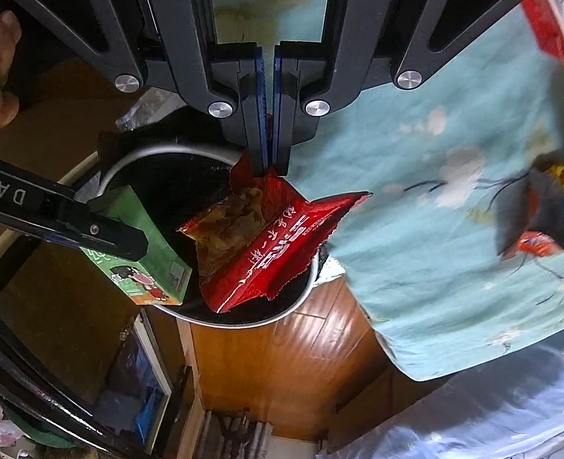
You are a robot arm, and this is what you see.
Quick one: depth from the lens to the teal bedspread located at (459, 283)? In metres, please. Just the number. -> 0.199
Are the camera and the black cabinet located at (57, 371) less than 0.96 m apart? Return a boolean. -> true
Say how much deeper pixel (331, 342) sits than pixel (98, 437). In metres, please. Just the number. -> 0.585
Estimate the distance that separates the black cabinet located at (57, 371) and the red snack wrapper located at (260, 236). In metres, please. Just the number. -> 0.571
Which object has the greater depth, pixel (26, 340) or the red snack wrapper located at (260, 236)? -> pixel (26, 340)
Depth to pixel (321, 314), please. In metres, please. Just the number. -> 0.998
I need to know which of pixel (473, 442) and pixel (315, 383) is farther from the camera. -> pixel (315, 383)
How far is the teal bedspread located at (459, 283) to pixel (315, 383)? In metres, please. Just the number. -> 1.367
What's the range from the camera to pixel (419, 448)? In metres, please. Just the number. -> 0.555
